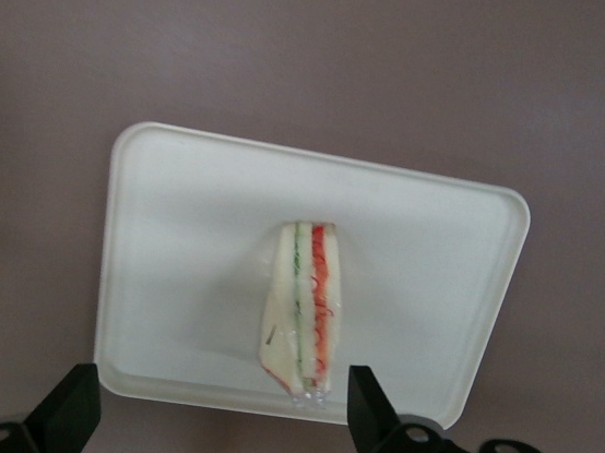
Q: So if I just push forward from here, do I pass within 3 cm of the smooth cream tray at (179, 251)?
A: no
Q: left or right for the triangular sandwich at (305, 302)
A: right
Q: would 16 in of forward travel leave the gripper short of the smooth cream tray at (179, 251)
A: no
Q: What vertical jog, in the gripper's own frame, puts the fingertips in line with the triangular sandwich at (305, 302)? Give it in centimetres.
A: 3.4 cm down
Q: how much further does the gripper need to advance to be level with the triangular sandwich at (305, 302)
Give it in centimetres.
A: ~18.1 cm
